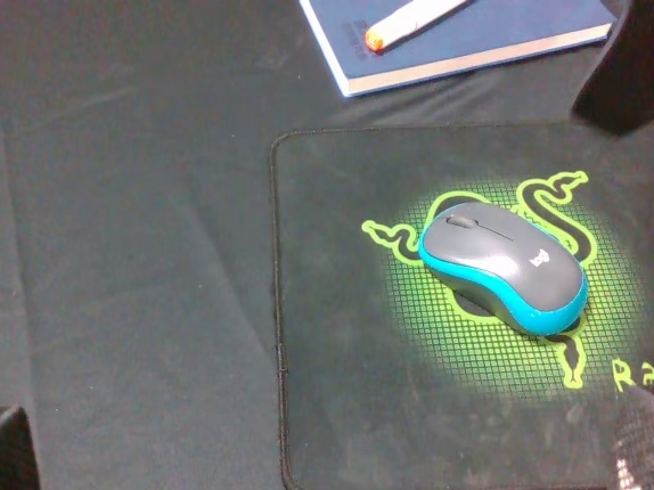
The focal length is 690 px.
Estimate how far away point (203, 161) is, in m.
0.450
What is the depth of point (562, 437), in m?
0.111
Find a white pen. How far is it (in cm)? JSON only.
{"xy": [419, 19], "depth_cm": 49.1}
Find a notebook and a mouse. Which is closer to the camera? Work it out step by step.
Notebook: pixel (488, 33), depth ≈ 49.8 cm
Mouse: pixel (485, 251), depth ≈ 36.9 cm
Comparison: 36.9 < 49.8
Closer: mouse
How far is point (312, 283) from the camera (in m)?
0.401
